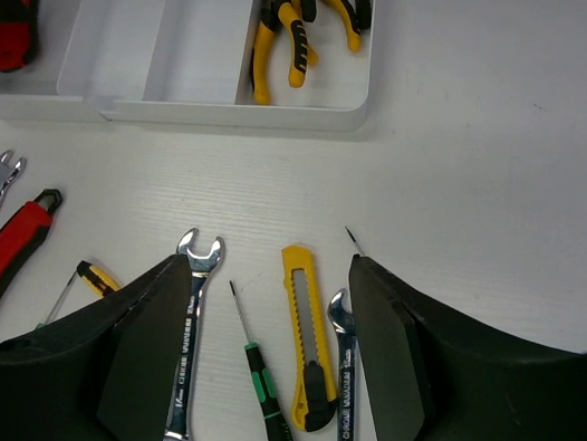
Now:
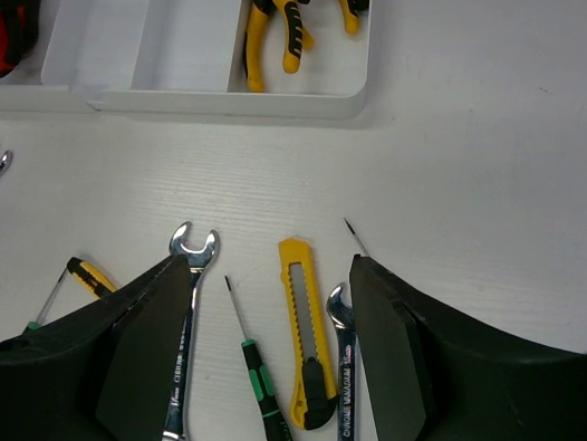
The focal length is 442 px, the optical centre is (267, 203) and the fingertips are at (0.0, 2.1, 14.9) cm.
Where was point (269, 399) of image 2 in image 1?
[271, 401]
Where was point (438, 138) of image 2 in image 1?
[436, 152]
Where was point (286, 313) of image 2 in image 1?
[288, 318]
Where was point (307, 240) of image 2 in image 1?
[309, 247]
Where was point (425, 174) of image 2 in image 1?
[424, 186]
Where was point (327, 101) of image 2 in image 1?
[330, 114]
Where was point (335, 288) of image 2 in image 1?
[336, 294]
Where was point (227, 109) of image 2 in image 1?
[234, 121]
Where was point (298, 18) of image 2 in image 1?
[303, 35]
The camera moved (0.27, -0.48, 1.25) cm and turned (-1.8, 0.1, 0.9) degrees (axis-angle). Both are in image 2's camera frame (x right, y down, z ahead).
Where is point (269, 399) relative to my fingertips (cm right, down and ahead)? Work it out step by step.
Same point in image 1: (271, 401)
Lens distortion: small
With the camera's turn undone = (271, 401) rotated by (1.8, -0.1, -0.9) degrees = (273, 384)
Shift in y = 384 − 399 = -15 px
Pixels from centre = 384 − 203 = 181 px
Depth = (focal length × move down − pixels from centre × move ahead) / shift = (442 × (-0.48) − 181 × 1.25) / (-15) = (-212.16 − 226.25) / (-15) = -438.41 / (-15) = 29.2 cm
Right of the camera = (x − centre x) × depth / focal length = (269 − 267) × 29.2 / 442 = 0.1 cm
Down from the camera = (y − centre y) × depth / focal length = (399 − 203) × 29.2 / 442 = 12.9 cm
Offset = (right, down, depth) − fingertips = (0.1, 12.9, 29.2) − (0.0, 2.1, 14.9) = (0.1, 10.8, 14.3) cm
If I closed now, would that point be between the fingertips? no
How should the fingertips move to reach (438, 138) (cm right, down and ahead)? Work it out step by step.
Same point in image 1: (436, 152)
Lens distortion: small
With the camera's turn undone = (436, 152) rotated by (1.8, -0.1, -0.9) degrees = (435, 135)
Shift in x = 435 − 438 = -3 px, too small to triangulate
Estimated depth ≈ 32.1 cm
Right of the camera = (x − centre x) × depth / focal length = (438 − 267) × 32.1 / 442 = 12.4 cm
Down from the camera = (y − centre y) × depth / focal length = (138 − 203) × 32.1 / 442 = -4.7 cm
Offset = (right, down, depth) − fingertips = (12.4, -4.7, 32.1) − (0.0, 2.1, 14.9) = (12.4, -6.8, 17.2) cm
If I closed now, would that point be between the fingertips? no
